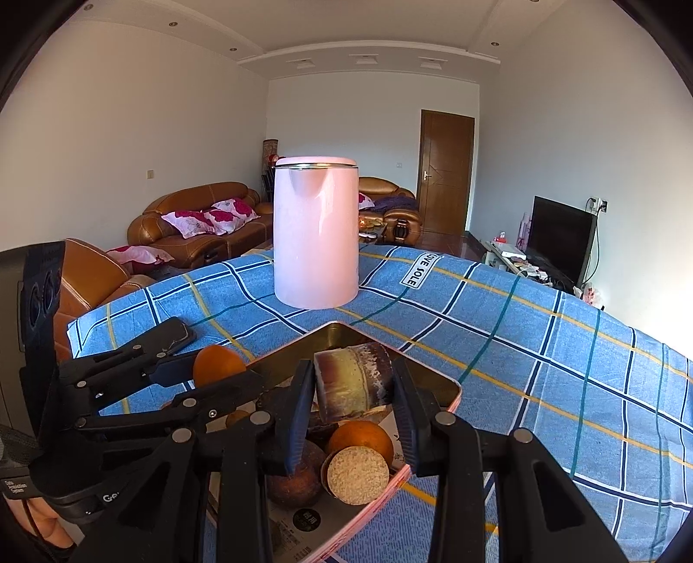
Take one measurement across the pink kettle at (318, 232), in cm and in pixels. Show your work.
Actual size ≈ 12.2 cm
Opposite edges: (273, 233), (357, 232)
Apparent size = √((357 − 273)² + (233 − 232)²) = 84 px
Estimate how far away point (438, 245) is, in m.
3.618
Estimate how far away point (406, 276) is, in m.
0.438
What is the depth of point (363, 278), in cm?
47.3
